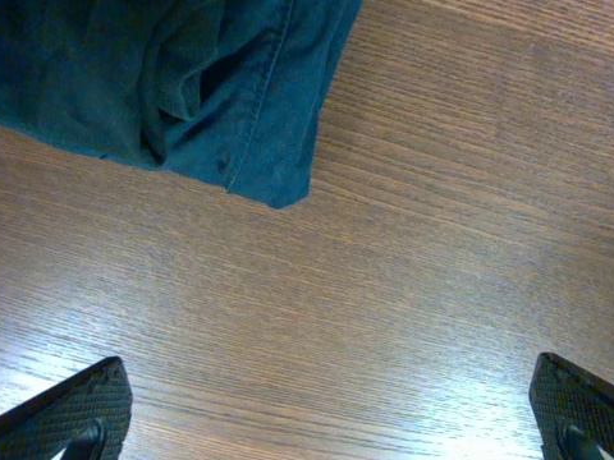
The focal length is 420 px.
### left shift needed to align gripper with the dark blue cloth at [177, 84]?
Yes

### In the direction the gripper is pointing, how far off is the dark blue cloth at [177, 84]?
The dark blue cloth at [177, 84] lies ahead of the gripper tips, along the gripper axis, by 9.1 centimetres.

### If I want the jaws centered on the dark blue cloth at [177, 84] vertically in the wrist view, how far up or down do I go?
The gripper-frame vertical offset from the gripper line to the dark blue cloth at [177, 84] comes out to 5.3 centimetres up.

